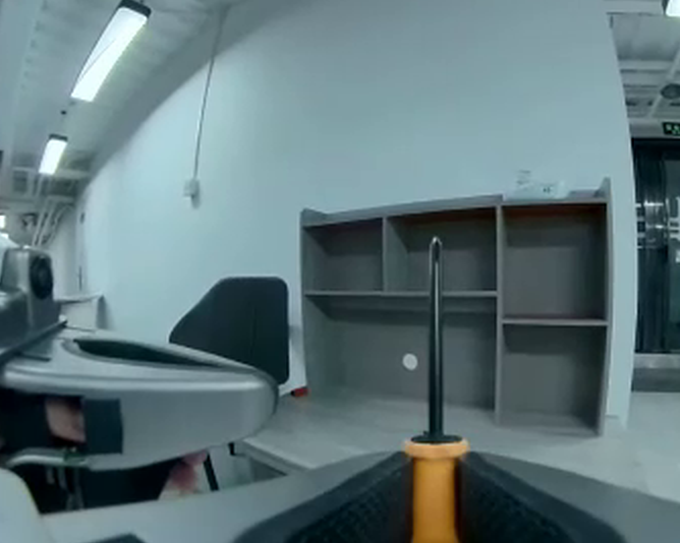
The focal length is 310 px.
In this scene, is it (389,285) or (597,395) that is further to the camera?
(389,285)

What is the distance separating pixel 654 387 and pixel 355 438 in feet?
10.325

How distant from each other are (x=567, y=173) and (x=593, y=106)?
215 mm

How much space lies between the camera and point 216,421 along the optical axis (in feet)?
0.365

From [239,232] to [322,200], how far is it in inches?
20.02

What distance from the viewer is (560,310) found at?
2.091 feet

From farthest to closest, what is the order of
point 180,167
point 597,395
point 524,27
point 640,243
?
point 640,243 → point 180,167 → point 524,27 → point 597,395

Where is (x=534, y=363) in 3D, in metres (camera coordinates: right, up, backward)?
(0.505, -0.243, -0.675)

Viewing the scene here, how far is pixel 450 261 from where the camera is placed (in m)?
0.836

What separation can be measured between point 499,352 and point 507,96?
0.722 meters

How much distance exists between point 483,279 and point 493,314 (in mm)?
102

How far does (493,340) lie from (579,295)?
0.871ft

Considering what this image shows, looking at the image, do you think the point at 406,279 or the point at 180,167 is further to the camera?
the point at 180,167

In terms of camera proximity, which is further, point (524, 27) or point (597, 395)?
point (524, 27)

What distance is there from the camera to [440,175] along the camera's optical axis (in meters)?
0.855

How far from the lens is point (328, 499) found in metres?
0.066

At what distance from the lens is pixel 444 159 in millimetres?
849

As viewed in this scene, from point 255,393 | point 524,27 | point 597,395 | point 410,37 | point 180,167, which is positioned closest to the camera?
point 255,393

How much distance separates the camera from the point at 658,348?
194.6cm

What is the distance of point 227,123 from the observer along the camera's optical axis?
5.180 feet

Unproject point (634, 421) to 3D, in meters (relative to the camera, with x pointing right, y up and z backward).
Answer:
(2.092, -1.112, -1.387)

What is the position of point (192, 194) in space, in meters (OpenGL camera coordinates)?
(-0.827, 0.427, -1.741)

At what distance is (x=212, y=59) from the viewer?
1781mm
